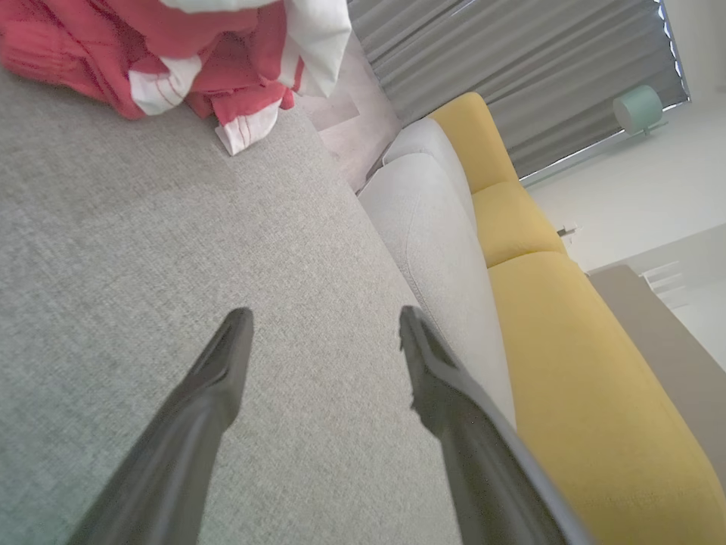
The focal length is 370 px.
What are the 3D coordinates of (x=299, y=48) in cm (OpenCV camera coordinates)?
(-3.1, -11.2, 18.5)

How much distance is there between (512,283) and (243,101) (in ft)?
4.87

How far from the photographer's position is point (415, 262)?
66.8 centimetres

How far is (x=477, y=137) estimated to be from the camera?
268.1 cm

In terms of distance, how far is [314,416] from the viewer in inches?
7.28

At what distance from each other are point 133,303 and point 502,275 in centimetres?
162.4

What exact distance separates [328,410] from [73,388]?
124 mm

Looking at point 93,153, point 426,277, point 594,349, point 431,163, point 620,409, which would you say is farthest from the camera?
point 431,163

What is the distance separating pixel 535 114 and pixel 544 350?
2.87m

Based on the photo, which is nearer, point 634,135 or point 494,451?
point 494,451

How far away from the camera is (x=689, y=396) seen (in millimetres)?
1141

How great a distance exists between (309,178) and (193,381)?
24.0 cm

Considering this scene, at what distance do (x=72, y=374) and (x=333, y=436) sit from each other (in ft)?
0.42

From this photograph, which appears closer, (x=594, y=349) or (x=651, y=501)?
(x=651, y=501)

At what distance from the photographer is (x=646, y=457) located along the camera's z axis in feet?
2.43

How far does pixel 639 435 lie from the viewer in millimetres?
785

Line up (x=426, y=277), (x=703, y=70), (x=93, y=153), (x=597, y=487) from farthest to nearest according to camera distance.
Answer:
1. (x=703, y=70)
2. (x=597, y=487)
3. (x=426, y=277)
4. (x=93, y=153)

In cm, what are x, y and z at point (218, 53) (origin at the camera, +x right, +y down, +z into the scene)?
(-6.9, -10.6, 17.5)

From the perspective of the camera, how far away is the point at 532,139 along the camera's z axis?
3.42 metres

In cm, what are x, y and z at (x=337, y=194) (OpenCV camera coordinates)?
(-2.3, -7.1, 34.2)

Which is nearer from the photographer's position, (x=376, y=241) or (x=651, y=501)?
(x=376, y=241)

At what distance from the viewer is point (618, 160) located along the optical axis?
9.273 ft

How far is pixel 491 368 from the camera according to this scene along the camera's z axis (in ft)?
2.58
